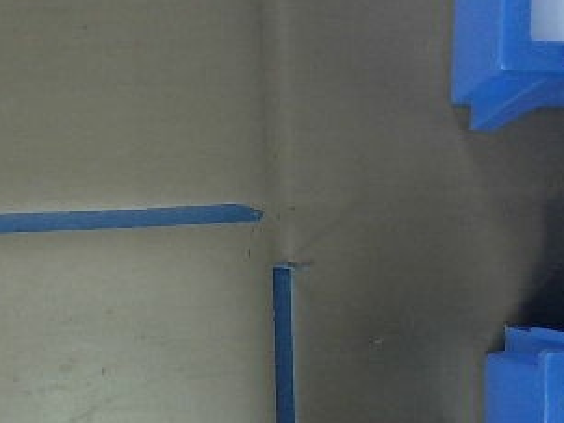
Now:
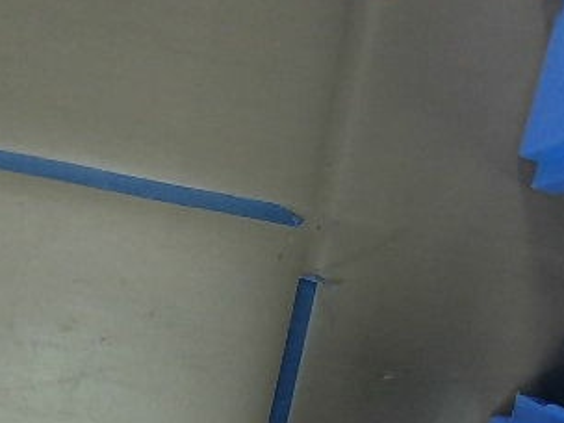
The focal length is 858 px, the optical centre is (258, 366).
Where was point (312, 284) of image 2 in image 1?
[285, 271]
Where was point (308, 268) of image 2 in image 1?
[278, 256]
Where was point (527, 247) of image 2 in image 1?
[481, 186]
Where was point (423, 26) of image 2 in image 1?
[331, 5]
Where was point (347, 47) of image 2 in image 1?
[264, 42]
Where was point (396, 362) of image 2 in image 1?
[384, 325]
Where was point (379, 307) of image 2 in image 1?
[355, 277]
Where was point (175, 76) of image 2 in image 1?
[111, 110]
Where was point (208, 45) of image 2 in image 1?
[135, 73]
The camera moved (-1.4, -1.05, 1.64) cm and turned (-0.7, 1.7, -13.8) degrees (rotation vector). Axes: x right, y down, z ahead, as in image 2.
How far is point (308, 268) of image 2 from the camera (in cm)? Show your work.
Same point in image 1: (278, 256)
Lens distortion: small
Corrected for the turn = (278, 256) rotated by (0.7, -1.7, 13.8) degrees = (280, 250)
Shift in x = 280 − 308 = -28 px
Pixels from centre = 280 − 258 = 22 px
Depth = (focal length × move right − pixels from centre × move ahead) ÷ shift = (858 × (-1.4) − 22 × 1.64) ÷ (-28) = (-1201.2 − 36.08) ÷ (-28) = -1237.28 ÷ (-28) = 44.2 cm
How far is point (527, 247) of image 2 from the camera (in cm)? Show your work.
Same point in image 1: (481, 186)
Lens distortion: small
Corrected for the turn = (481, 186) rotated by (0.7, -1.7, 13.8) degrees = (492, 232)
Shift in x = 492 − 527 = -35 px
Pixels from centre = 492 − 258 = 234 px
Depth = (focal length × move right − pixels from centre × move ahead) ÷ shift = (858 × (-1.4) − 234 × 1.64) ÷ (-35) = (-1201.2 − 383.76) ÷ (-35) = -1584.96 ÷ (-35) = 45.3 cm
